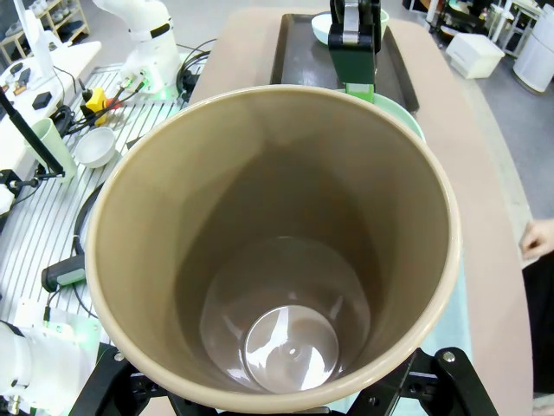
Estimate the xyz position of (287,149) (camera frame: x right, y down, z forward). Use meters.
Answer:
(0.003, -0.027, 0.128)

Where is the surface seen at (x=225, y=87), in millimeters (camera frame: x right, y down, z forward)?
(-112, -255, 586)

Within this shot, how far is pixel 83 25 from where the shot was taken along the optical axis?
2387 mm

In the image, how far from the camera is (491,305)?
370 millimetres

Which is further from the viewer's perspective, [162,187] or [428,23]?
[428,23]

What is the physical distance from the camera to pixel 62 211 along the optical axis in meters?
0.614

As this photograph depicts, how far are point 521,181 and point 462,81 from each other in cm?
95.4

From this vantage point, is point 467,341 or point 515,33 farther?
point 515,33

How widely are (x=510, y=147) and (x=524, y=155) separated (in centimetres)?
12.5

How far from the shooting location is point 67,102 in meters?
0.790

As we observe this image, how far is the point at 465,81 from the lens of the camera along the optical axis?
2.004 metres

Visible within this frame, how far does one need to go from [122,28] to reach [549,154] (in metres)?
3.931

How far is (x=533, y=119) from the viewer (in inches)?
72.93

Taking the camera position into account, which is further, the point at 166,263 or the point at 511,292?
the point at 511,292

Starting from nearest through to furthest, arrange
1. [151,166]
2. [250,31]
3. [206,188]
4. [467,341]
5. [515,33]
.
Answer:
[151,166]
[206,188]
[467,341]
[250,31]
[515,33]

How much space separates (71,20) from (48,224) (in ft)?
10.543

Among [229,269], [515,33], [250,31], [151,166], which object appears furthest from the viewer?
[515,33]

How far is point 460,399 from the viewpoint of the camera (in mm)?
68

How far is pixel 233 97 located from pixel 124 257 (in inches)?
2.70

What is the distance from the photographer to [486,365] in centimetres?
32.9

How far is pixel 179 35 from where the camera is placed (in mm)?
2294

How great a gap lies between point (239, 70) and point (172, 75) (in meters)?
0.279

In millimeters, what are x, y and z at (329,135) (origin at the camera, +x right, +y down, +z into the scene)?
(18, -31, 117)
